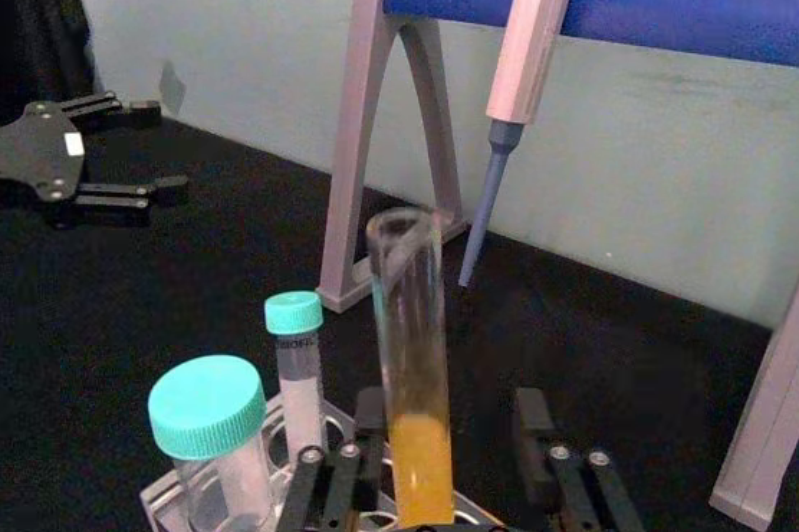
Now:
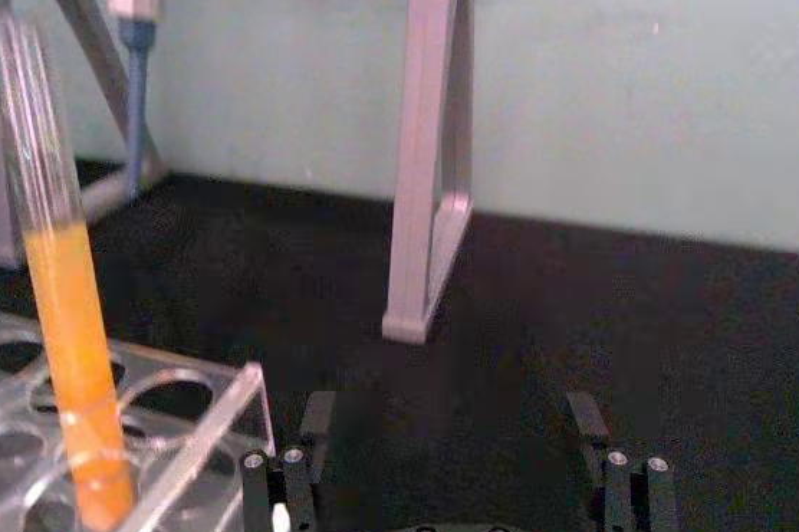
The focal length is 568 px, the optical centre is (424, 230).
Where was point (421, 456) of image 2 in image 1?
out of view
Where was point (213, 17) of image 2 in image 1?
[545, 89]
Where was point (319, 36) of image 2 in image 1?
[659, 122]
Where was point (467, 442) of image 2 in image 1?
out of view
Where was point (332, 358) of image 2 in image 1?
[645, 516]
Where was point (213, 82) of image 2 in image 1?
[529, 150]
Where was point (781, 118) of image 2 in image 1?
out of view
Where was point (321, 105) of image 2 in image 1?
[641, 192]
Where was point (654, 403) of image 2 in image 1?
out of view
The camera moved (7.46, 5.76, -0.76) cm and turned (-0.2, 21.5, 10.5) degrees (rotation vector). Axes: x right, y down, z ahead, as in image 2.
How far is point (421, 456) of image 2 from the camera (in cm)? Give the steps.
Same point in image 1: out of view, so can't triangulate
Estimated depth: about 25.8 cm
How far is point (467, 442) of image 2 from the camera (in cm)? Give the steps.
Same point in image 1: out of view, so can't triangulate
Estimated depth: about 26.5 cm
